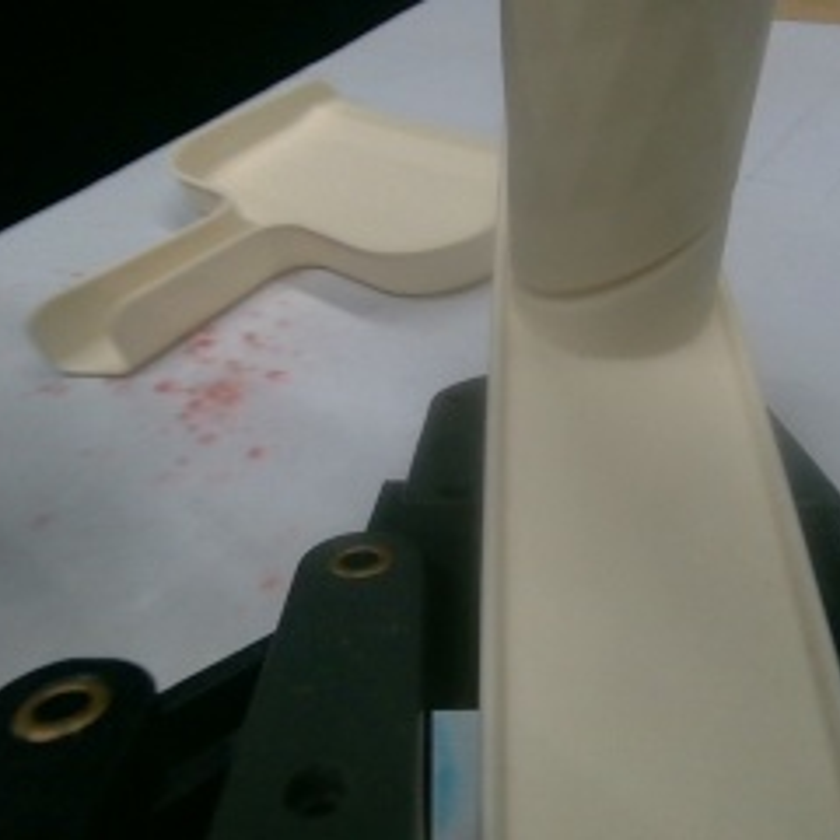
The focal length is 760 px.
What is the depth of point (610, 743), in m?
0.06
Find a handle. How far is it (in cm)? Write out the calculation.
Pixel: (120, 316)
Opposite edges: (51, 357), (278, 232)
Size in the image = √((278 - 51)² + (357 - 232)²) = 259 px
Physical size ≈ 8.3 cm
Depth = focal length × physical size / size in the image = 760 × 8.3 / 259 = 24.4 cm
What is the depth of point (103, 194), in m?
0.34
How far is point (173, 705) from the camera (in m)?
0.06
